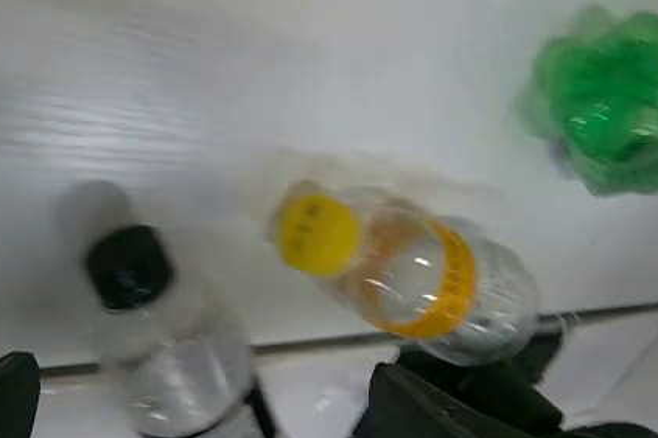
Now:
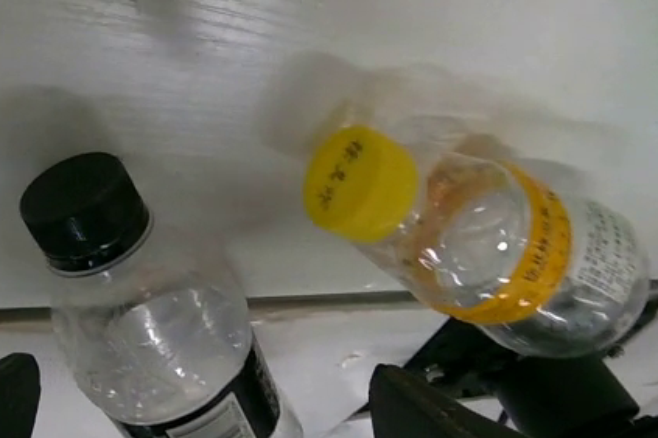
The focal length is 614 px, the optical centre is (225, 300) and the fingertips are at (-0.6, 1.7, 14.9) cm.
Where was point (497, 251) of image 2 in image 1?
[424, 276]
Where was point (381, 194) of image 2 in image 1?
[337, 237]
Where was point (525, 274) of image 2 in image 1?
[446, 288]
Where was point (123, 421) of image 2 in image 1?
[159, 435]
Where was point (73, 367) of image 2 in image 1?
[119, 389]
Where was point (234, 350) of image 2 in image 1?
[242, 373]
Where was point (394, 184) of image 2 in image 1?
[343, 231]
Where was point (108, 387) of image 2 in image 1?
[148, 403]
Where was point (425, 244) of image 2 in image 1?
[369, 274]
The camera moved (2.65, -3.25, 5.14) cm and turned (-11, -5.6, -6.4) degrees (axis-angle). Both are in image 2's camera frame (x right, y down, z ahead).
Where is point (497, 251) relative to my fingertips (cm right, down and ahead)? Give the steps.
In image 1: (424, 276)
Lens distortion: small
With the camera's turn undone = (424, 276) rotated by (11, 5.6, 6.4) degrees = (507, 180)
Parallax in y = 180 - 251 = -71 px
Pixels from centre = 180 - 300 = -120 px
Depth = (focal length × move down - pixels from centre × move ahead) / parallax = (614 × (-3.25) - (-120) × 5.14) / (-71) = (-1995.5 - (-616.8)) / (-71) = -1378.7 / (-71) = 19.4 cm
Right of the camera = (x - centre x) × depth / focal length = (497 - 225) × 19.4 / 614 = 8.6 cm
Down from the camera = (y - centre y) × depth / focal length = (251 - 300) × 19.4 / 614 = -1.5 cm
Offset = (right, down, depth) - fingertips = (8.6, -1.5, 19.4) - (-0.6, 1.7, 14.9) = (9.2, -3.2, 4.5) cm
Between the fingers? no
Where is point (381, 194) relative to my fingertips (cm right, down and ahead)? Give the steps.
In image 1: (337, 237)
Lens distortion: small
With the camera's turn undone = (337, 237) rotated by (11, 5.6, 6.4) degrees = (420, 128)
Parallax in y = 128 - 194 = -66 px
Pixels from centre = 128 - 300 = -172 px
Depth = (focal length × move down - pixels from centre × move ahead) / parallax = (614 × (-3.25) - (-172) × 5.14) / (-66) = (-1995.5 - (-884.08)) / (-66) = -1111.42 / (-66) = 16.8 cm
Right of the camera = (x - centre x) × depth / focal length = (381 - 225) × 16.8 / 614 = 4.3 cm
Down from the camera = (y - centre y) × depth / focal length = (194 - 300) × 16.8 / 614 = -2.9 cm
Offset = (right, down, depth) - fingertips = (4.3, -2.9, 16.8) - (-0.6, 1.7, 14.9) = (4.9, -4.6, 1.9) cm
Between the fingers? no
